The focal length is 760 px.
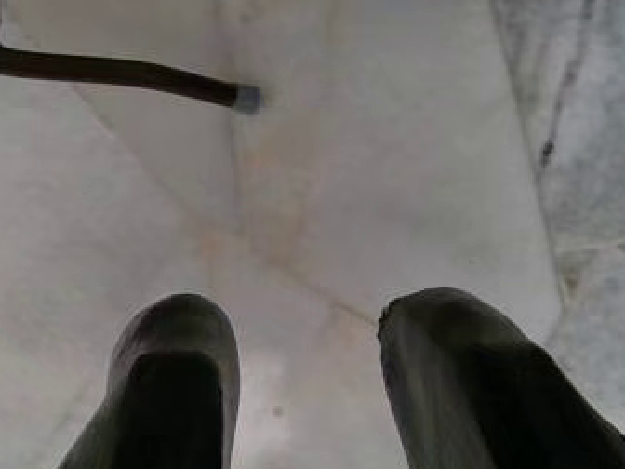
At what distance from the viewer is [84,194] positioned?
692mm

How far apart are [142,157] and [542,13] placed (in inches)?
15.44

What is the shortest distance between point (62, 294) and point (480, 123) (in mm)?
413

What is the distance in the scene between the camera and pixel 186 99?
712mm

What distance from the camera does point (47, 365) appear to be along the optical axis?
664mm

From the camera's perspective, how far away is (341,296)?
68.1 centimetres

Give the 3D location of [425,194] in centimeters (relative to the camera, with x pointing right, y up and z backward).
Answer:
(9.9, 3.6, -70.0)

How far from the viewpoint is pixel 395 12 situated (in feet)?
2.40

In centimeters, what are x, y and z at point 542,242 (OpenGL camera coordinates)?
(19.8, -0.8, -69.5)

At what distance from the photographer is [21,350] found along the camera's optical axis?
66.6 cm

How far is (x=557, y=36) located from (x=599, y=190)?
0.15 metres

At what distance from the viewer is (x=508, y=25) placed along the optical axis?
73.2 cm

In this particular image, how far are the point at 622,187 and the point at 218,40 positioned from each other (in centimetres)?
38.7

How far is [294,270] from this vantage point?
68.5 centimetres

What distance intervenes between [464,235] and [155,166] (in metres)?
0.29

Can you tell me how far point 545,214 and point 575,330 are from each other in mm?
103

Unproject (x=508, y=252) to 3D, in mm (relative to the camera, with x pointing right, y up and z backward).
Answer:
(170, -16, -693)

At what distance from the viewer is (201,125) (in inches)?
27.81
